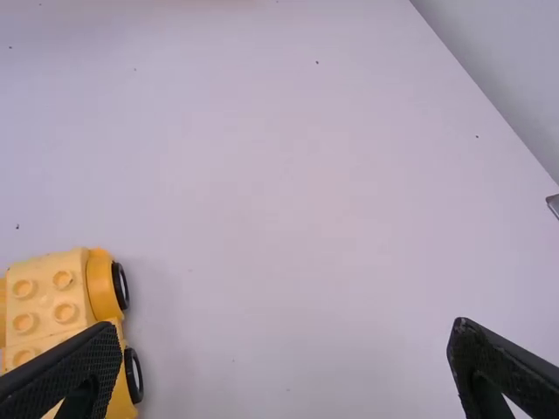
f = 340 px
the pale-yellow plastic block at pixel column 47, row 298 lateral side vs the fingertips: left
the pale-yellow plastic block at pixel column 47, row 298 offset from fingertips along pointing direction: 0.055 metres
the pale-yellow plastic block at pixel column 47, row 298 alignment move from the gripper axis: left: 0.110 metres, down: 0.033 metres
